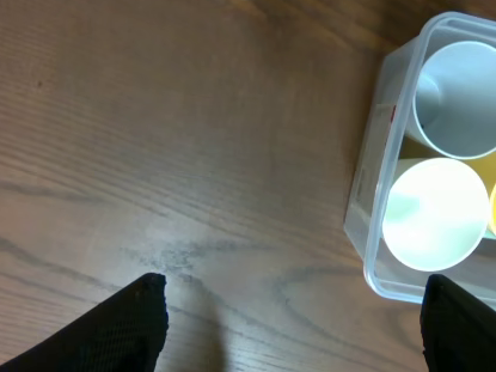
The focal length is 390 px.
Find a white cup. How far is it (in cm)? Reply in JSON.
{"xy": [438, 202], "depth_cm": 26.3}
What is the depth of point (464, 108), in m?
0.31
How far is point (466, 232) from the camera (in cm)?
26.2
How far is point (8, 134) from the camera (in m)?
0.30
